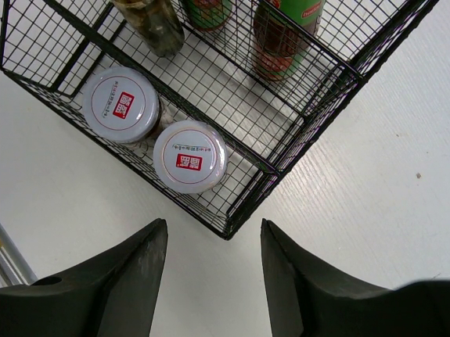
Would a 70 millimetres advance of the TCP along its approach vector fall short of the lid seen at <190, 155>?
yes
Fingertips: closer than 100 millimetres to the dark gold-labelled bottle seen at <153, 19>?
no
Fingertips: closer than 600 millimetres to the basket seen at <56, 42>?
yes
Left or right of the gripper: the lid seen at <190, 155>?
Left!
